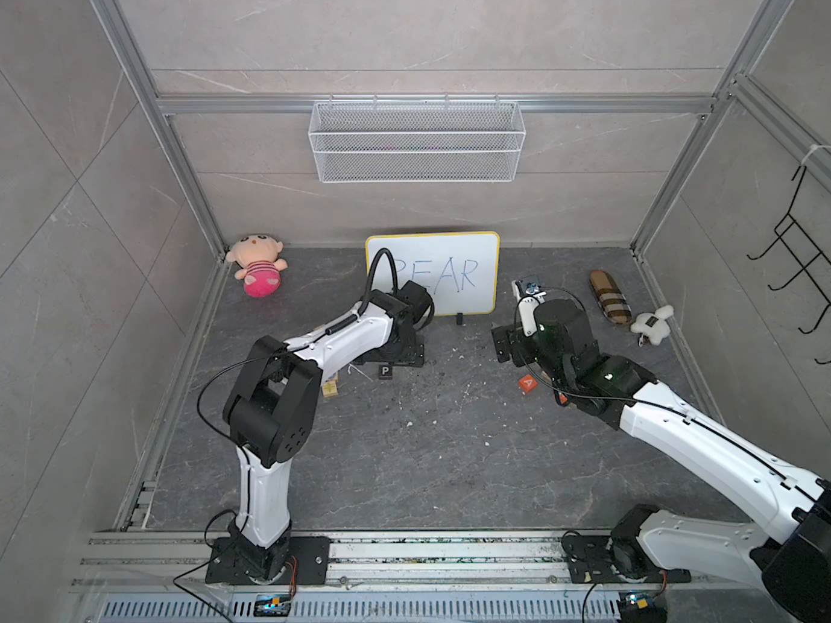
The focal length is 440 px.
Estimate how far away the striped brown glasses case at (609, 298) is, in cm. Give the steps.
Physical size ≈ 16.7 cm
Opposite edges: (592, 270), (626, 326)
Size in the image = √((626 - 592)² + (326 - 270)²) = 66 px
Distance from the camera = focal length · physical size / size in the image = 440 · 16.7 / 66 = 111.3 cm
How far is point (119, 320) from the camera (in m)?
0.86
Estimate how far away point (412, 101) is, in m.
0.91
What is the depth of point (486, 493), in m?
0.83
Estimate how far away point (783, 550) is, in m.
0.41
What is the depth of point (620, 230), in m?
1.24
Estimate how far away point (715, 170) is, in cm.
97.2
